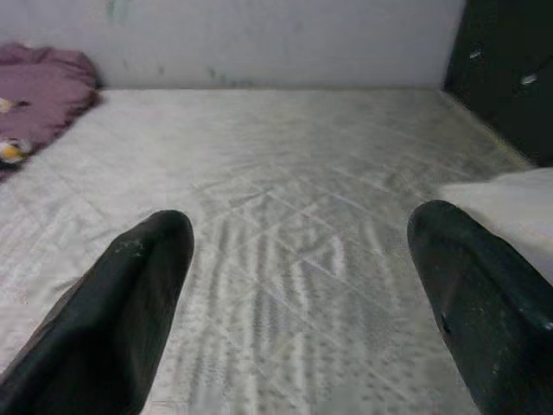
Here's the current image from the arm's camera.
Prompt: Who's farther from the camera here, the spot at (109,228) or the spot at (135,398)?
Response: the spot at (109,228)

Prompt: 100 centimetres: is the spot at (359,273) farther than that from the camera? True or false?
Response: false

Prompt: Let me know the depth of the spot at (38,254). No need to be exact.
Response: 61 centimetres

